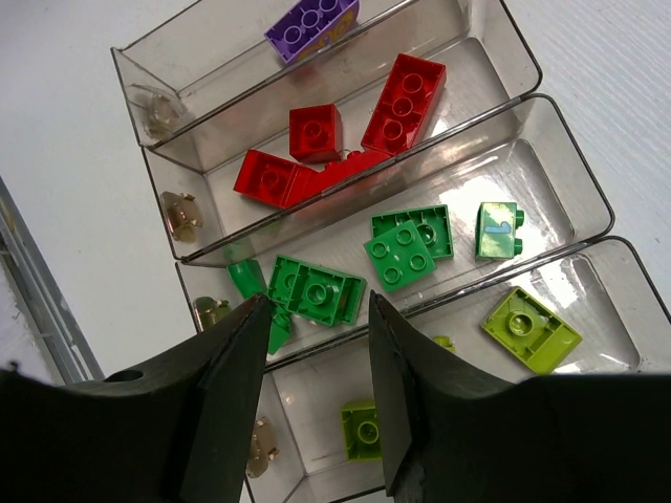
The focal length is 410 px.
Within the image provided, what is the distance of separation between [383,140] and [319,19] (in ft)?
0.322

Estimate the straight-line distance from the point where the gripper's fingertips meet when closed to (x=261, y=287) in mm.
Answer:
151

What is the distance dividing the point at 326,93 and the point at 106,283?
0.785 feet

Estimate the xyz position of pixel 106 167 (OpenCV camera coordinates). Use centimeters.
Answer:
(-20.0, -7.9, 35.4)

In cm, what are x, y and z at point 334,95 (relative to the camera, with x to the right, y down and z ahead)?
(-0.1, -11.3, 28.7)

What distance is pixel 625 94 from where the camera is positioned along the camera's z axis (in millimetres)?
245

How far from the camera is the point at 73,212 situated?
1.185 ft

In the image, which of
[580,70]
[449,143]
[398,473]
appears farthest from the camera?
[580,70]

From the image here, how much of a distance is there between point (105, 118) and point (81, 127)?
2.7cm

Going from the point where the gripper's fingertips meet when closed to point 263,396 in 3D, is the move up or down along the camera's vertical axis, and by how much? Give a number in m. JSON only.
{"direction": "down", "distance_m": 0.077}

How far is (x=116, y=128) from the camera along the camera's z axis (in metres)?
0.355

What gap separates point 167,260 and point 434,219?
0.694ft

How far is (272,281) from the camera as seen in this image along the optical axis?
0.285 meters

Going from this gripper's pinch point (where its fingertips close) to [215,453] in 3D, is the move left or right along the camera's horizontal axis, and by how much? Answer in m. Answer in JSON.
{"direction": "left", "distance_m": 0.018}

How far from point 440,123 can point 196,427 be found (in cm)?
25.2

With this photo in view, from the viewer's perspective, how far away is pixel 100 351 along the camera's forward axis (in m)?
0.341

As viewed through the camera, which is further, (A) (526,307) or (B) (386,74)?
(B) (386,74)

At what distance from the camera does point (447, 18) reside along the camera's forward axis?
25.0cm

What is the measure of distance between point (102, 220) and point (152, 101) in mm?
122

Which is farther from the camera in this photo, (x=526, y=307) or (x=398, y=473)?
(x=526, y=307)

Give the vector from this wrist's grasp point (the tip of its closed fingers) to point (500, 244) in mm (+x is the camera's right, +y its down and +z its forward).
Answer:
(98, -24, 78)

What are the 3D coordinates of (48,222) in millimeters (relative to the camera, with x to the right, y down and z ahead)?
(-261, -32, 369)

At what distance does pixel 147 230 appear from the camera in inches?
13.28

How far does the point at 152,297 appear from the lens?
0.331 m

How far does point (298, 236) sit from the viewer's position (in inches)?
11.50

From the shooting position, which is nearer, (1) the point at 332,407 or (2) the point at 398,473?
(2) the point at 398,473

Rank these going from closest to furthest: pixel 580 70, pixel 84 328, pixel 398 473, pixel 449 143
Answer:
pixel 398 473, pixel 449 143, pixel 580 70, pixel 84 328
